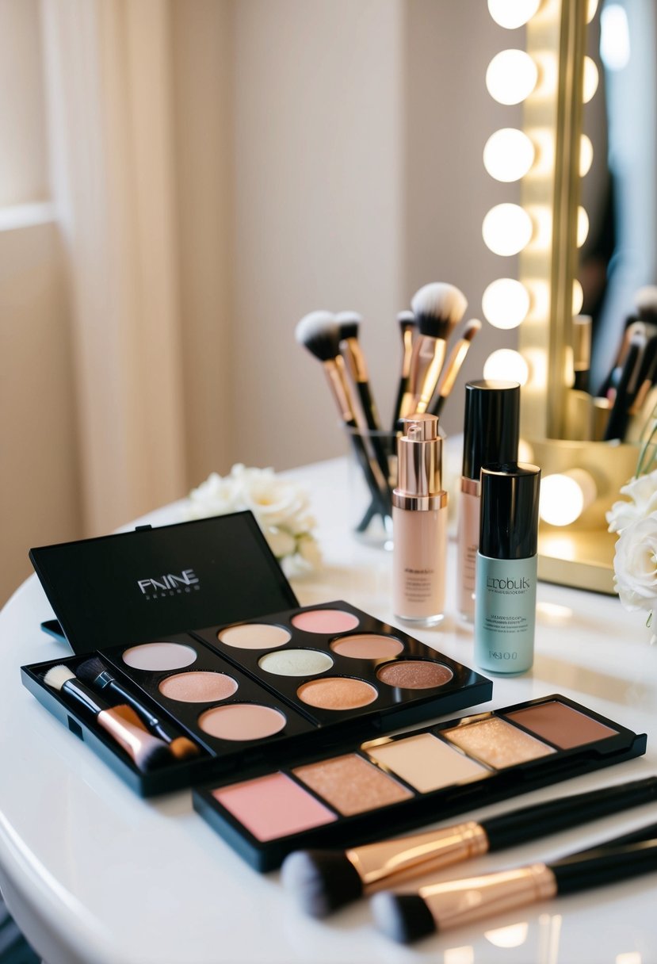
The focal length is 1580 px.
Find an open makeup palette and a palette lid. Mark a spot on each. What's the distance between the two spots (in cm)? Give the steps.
Open makeup palette: pixel (231, 655), depth: about 76.1 cm
Palette lid: pixel (161, 581), depth: about 81.4 cm
Offset in the image plane: about 5.0 cm
Depth offset = 81.4 - 76.1 = 5.3 cm
Straight-line distance = sqrt(offset in the image plane^2 + depth offset^2) = sqrt(5.0^2 + 5.3^2) = 7.3 cm
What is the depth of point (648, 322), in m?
0.955
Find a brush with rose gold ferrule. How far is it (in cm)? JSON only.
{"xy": [335, 373], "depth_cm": 94.5}
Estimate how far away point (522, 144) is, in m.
0.936
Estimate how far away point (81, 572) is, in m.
0.797
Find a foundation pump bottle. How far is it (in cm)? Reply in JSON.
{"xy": [479, 452], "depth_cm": 80.4}
